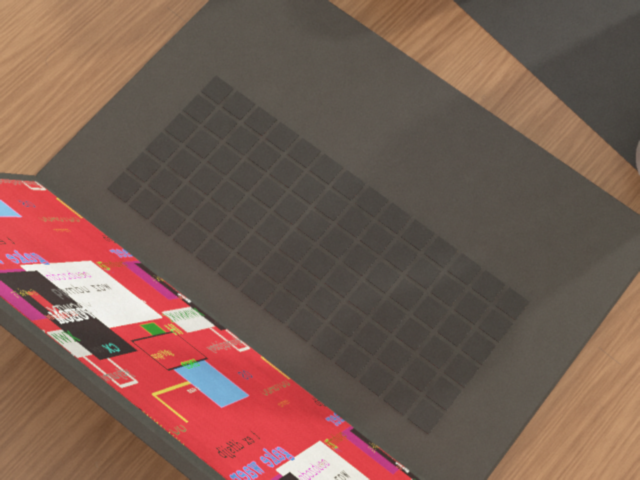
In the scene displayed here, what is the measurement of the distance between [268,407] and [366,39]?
0.989 feet

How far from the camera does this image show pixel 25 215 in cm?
71.2

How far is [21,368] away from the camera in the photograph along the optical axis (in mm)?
763

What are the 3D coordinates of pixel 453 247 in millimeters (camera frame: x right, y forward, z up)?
(87, 793, -5)

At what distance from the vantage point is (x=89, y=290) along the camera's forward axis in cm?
66.3

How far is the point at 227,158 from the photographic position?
2.661 ft

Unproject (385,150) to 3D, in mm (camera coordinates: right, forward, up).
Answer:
(44, 819, 60)

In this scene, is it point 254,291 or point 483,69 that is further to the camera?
point 483,69

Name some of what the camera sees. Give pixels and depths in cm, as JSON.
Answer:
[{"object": "laptop", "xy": [308, 257], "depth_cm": 78.6}]

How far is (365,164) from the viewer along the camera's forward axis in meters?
0.81

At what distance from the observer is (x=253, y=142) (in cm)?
81.6

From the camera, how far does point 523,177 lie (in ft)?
2.68

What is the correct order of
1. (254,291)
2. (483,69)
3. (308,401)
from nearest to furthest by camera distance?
1. (308,401)
2. (254,291)
3. (483,69)

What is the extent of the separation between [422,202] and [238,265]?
0.13 meters

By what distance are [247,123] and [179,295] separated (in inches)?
5.33

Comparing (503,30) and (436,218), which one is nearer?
(436,218)

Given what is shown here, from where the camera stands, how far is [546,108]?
0.85 meters

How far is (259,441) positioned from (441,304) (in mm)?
205
